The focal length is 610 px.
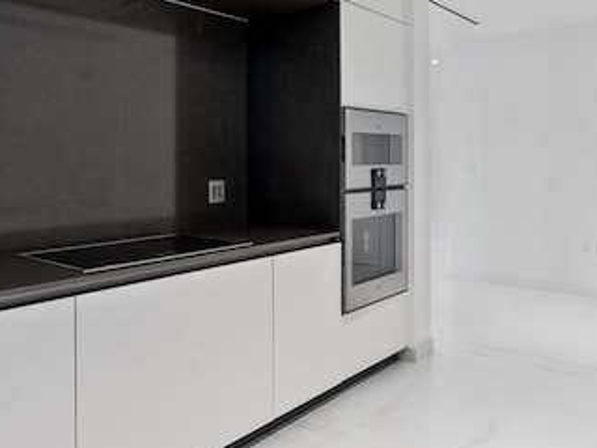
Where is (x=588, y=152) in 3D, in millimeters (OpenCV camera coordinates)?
(2635, -685, 6025)

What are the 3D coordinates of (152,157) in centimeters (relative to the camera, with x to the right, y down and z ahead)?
(-70, -31, 283)

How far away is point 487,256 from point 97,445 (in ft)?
17.7

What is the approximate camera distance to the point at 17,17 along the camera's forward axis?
2.19m

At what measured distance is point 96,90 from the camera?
252 centimetres

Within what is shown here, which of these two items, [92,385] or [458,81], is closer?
[92,385]

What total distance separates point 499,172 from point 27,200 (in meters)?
5.23

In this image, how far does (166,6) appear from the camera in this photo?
284 cm

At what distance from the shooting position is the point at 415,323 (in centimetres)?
395

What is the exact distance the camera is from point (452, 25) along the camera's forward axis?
19.0ft

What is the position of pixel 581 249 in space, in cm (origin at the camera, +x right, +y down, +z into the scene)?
(258, 21, 614)

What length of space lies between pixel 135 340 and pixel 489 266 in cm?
526

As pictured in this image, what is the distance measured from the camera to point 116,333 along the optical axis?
6.36 ft

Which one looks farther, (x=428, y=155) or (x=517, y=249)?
(x=517, y=249)

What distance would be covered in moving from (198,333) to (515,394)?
1.99 m

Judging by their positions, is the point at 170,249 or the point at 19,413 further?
the point at 170,249

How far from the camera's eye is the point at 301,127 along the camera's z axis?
10.7 feet

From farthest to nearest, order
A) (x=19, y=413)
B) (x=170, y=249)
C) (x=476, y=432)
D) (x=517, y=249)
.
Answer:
(x=517, y=249) > (x=476, y=432) > (x=170, y=249) > (x=19, y=413)

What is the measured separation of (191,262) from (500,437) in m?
1.68

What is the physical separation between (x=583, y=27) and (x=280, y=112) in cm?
394

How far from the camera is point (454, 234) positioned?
689 centimetres

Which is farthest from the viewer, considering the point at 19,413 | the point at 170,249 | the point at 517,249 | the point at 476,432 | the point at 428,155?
the point at 517,249

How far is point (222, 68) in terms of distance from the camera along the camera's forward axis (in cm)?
321
